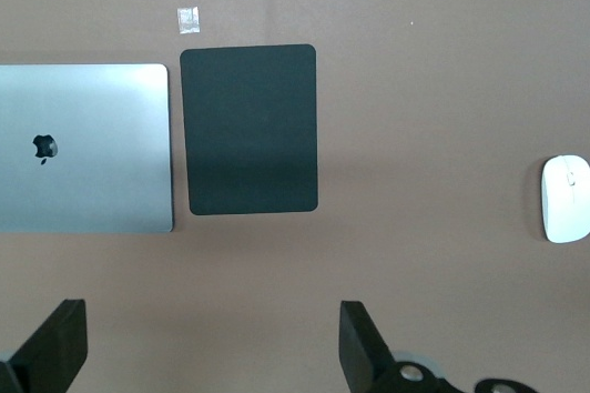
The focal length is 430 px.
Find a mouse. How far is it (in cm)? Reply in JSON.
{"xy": [566, 198], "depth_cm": 51.8}
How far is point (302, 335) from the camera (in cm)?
57.3
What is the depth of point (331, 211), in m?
0.544
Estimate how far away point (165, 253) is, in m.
0.556
